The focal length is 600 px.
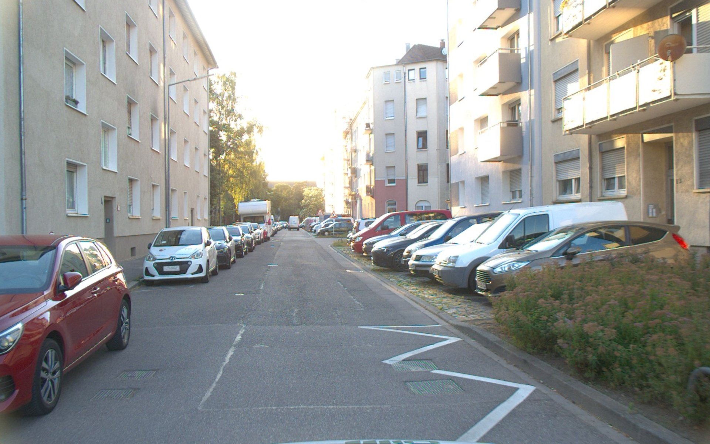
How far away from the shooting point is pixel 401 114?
65.0m

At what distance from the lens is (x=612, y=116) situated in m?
15.6

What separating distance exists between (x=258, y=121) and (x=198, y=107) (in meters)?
22.5

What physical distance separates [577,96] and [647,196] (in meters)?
5.15

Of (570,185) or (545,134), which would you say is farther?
(545,134)

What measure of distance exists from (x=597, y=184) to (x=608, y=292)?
12.6 m

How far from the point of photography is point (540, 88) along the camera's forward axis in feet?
74.6

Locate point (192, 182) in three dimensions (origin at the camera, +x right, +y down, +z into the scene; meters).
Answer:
(-10.77, -2.18, 38.20)

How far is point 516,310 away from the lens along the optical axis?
24.3ft

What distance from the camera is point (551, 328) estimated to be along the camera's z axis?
22.2 ft

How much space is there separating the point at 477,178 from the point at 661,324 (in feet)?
83.2

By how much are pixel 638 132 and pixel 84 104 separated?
16646 millimetres

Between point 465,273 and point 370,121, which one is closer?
point 465,273

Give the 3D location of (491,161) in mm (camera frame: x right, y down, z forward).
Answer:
(5784, -2405, 26414)

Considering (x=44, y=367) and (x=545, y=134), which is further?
(x=545, y=134)

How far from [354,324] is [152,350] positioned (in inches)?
129

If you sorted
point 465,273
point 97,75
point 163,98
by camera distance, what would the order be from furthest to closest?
point 163,98 → point 97,75 → point 465,273

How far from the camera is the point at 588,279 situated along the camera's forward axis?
848 cm

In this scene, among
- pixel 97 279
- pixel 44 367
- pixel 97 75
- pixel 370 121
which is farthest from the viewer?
pixel 370 121

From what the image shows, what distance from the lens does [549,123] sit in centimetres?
2205

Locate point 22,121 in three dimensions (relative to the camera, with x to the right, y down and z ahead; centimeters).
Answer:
(-815, -223, 1437)

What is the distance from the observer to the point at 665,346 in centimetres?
508

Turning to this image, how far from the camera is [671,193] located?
631 inches
